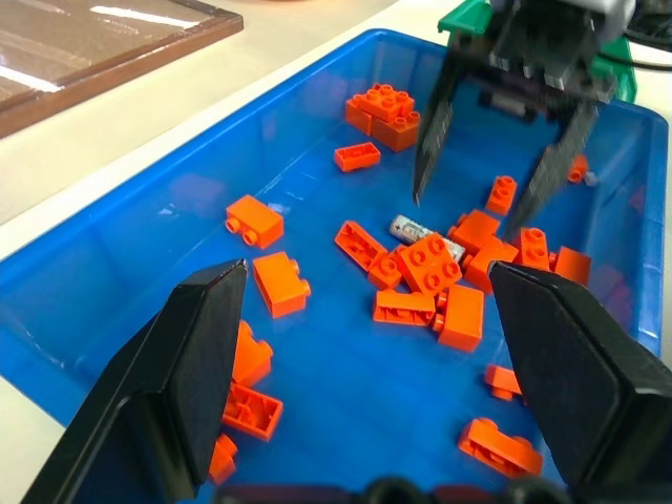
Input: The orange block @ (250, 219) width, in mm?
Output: 24 mm.
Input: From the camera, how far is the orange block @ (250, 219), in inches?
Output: 9.6 in.
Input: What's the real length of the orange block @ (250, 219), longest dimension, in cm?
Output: 3.5 cm.
